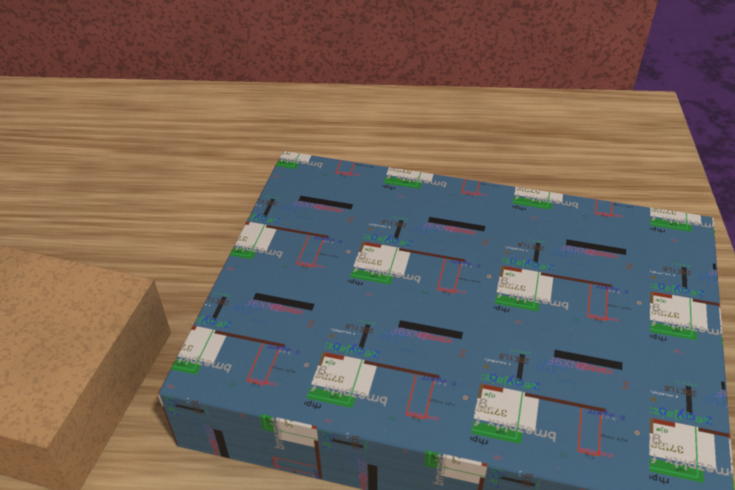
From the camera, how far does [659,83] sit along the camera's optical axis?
2.010m

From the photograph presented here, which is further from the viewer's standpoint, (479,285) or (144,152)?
(144,152)

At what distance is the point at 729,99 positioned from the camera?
77.09 inches

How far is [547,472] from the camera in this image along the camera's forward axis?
26.9 centimetres

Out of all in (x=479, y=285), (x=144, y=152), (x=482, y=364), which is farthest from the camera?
(x=144, y=152)

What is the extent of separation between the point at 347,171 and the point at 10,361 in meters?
0.171

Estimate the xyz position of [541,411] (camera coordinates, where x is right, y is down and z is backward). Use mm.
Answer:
(64, 61, -286)

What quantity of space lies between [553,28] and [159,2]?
301 mm

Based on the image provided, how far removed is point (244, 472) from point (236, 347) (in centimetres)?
5.2

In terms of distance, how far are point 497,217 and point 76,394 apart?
0.194 metres

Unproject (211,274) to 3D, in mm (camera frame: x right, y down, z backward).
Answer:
(-78, 15, -389)

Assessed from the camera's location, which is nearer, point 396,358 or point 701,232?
point 396,358

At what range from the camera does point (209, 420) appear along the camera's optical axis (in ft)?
0.980

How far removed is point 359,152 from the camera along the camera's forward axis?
0.454 meters

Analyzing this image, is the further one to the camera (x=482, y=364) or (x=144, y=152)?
(x=144, y=152)

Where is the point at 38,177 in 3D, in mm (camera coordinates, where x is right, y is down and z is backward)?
(-187, -39, -442)

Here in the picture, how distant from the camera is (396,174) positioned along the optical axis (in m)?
0.379

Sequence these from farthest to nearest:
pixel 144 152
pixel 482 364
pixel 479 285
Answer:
1. pixel 144 152
2. pixel 479 285
3. pixel 482 364

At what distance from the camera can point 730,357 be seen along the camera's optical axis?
0.350 metres

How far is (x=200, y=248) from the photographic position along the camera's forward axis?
15.82 inches

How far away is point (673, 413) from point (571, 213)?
0.352ft

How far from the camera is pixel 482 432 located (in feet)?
0.919

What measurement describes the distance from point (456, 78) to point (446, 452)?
1.349ft
